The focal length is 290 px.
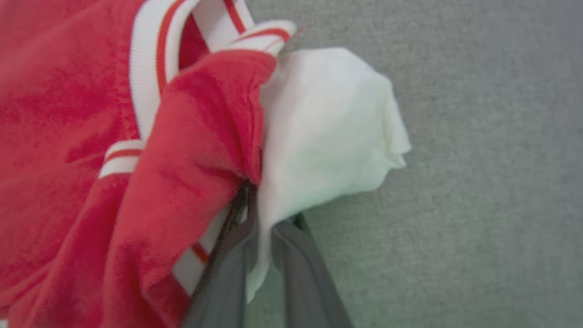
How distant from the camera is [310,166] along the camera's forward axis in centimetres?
8.8

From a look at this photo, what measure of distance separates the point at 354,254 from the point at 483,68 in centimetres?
9.5

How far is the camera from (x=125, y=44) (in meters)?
0.092

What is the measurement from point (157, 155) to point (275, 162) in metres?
0.034

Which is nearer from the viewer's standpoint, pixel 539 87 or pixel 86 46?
pixel 86 46

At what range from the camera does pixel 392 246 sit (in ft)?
0.344

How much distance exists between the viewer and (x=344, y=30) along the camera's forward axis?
11.9 centimetres

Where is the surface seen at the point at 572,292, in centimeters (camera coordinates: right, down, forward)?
(10.7, 4.9, 11.2)

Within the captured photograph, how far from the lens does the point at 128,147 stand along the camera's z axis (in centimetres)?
8.5

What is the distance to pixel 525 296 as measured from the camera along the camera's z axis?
109 mm

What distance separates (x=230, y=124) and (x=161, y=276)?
47mm

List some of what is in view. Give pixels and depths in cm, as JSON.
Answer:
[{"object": "garment", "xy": [36, 139], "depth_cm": 9.1}]

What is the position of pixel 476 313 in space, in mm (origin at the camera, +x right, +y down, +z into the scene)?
(66, 54, 105)

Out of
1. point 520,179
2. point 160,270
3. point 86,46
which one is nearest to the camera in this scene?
point 160,270

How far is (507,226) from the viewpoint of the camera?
114 mm

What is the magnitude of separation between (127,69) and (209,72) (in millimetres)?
34

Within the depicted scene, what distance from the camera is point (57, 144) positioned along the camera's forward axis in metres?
0.092

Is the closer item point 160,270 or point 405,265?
point 160,270
